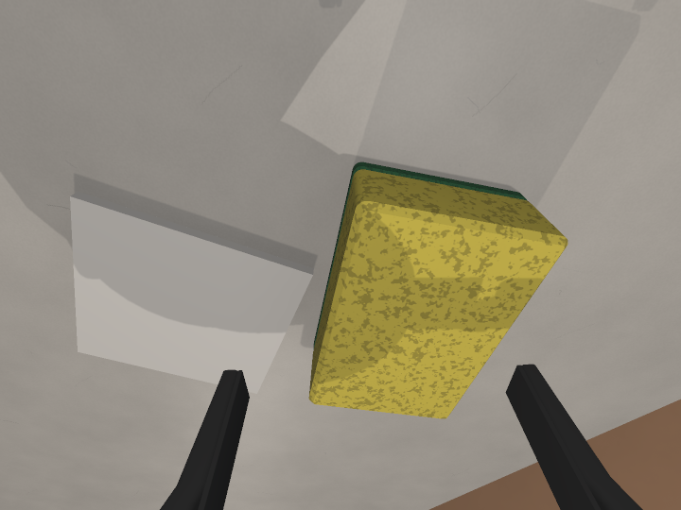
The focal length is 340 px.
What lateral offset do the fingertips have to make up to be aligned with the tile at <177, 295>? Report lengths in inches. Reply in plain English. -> 3.2 in to the left, roughly.
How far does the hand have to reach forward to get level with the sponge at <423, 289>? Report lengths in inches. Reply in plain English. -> About 0.9 in, forward only.
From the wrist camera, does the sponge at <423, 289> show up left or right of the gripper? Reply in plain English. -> Right, that's it.
